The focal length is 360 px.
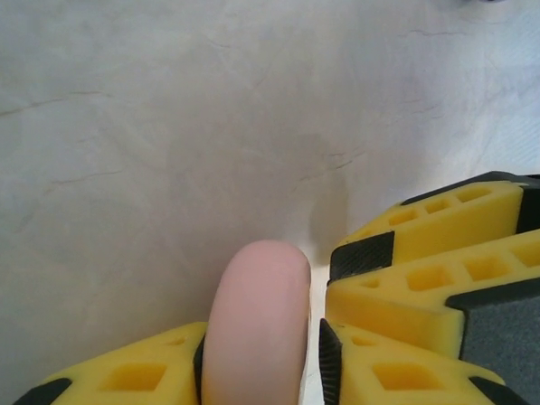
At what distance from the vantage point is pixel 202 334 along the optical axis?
3.17 inches

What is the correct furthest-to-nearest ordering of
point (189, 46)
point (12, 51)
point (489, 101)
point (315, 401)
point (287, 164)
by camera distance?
point (489, 101) > point (315, 401) > point (287, 164) > point (189, 46) > point (12, 51)

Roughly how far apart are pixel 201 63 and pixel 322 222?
2.67 inches

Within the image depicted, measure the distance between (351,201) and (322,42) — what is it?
57 millimetres

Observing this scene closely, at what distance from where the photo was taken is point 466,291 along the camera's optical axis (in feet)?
0.246

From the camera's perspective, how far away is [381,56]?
0.426 ft

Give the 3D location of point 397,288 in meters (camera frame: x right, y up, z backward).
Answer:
(0.031, -0.021, -0.085)

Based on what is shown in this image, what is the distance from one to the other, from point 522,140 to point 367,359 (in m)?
0.288

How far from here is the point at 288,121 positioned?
0.105m

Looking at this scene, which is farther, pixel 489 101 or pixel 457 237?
pixel 489 101

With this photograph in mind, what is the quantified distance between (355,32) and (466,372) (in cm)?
10.3

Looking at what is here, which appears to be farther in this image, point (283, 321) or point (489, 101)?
point (489, 101)

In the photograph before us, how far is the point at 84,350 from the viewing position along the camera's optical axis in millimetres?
77

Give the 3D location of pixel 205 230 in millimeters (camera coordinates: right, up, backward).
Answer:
(-17, -7, -93)

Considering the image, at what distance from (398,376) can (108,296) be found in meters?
0.063

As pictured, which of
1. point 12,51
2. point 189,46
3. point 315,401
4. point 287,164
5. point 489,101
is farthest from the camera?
point 489,101

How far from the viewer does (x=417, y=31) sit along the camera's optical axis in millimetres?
143

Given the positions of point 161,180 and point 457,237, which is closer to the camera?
point 161,180

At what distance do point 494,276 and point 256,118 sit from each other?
0.070m

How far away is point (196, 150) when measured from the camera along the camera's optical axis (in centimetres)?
8.6

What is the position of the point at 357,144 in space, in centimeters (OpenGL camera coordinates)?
(3.2, 2.1, -13.1)

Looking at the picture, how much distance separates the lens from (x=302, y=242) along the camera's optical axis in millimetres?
121

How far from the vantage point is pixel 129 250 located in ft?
0.262
